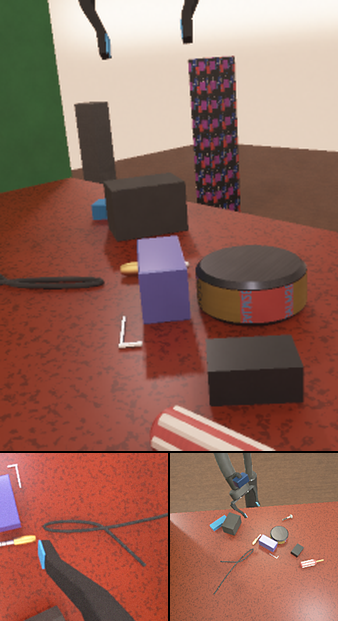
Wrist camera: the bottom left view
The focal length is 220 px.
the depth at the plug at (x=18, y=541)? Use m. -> roughly 0.32 m
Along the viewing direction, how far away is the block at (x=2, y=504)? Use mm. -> roughly 293 mm
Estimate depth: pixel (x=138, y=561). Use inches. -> roughly 15 in
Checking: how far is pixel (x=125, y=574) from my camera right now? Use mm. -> roughly 371 mm
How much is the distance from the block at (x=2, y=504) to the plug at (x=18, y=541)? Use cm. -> roughly 6 cm
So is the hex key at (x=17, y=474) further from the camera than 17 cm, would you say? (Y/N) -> Y
